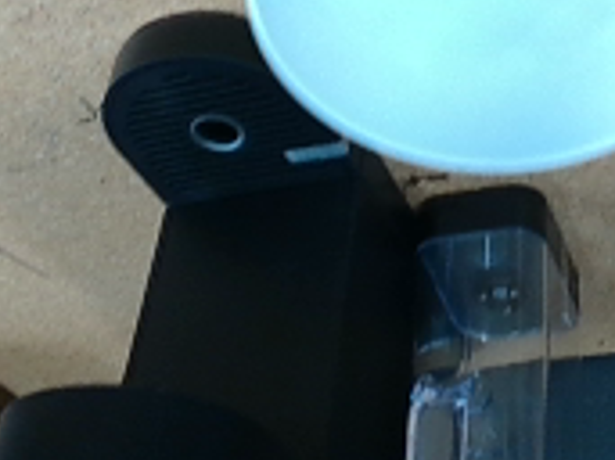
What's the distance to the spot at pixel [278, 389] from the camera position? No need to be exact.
The spot at pixel [278, 389] sits about 52 cm away.
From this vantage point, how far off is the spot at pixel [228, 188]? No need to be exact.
It's about 61 cm away.
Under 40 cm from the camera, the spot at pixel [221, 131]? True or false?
False
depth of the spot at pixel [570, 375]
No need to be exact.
The camera is 77 cm from the spot at pixel [570, 375].
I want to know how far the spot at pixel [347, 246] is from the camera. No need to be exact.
The spot at pixel [347, 246] sits about 56 cm away.
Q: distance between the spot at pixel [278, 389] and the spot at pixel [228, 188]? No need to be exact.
I get 13 cm.
